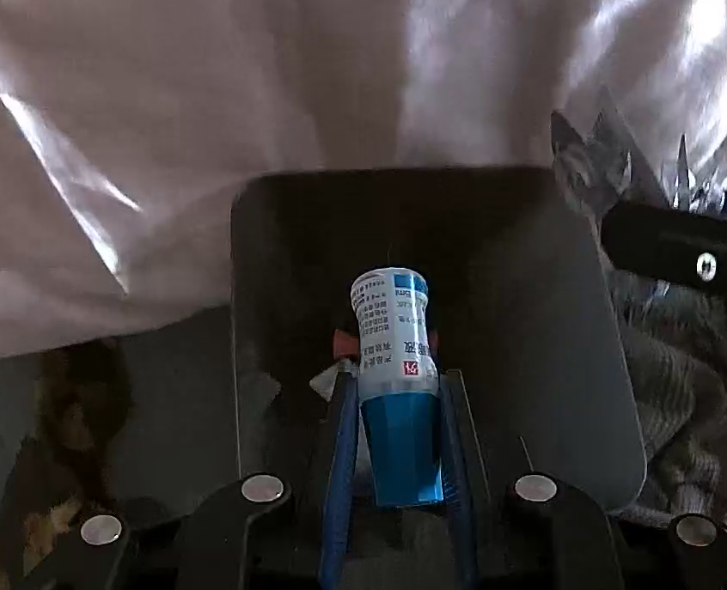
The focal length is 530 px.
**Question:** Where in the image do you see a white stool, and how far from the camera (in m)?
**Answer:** I'd need a view that shows the white stool, and this one doesn't.

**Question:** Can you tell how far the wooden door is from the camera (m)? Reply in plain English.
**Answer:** I can't find the wooden door in this picture.

